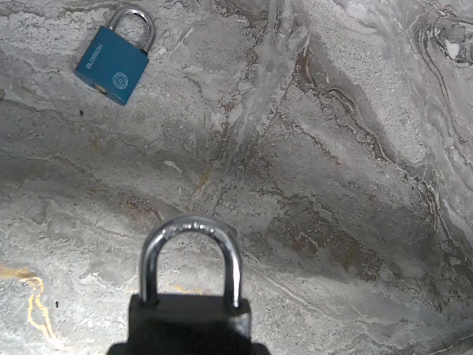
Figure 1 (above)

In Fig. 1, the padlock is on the left.
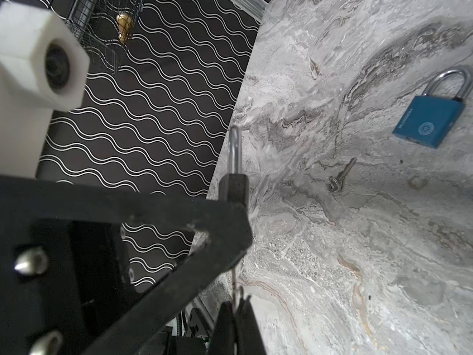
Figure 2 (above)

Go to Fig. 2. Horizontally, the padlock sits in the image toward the right.
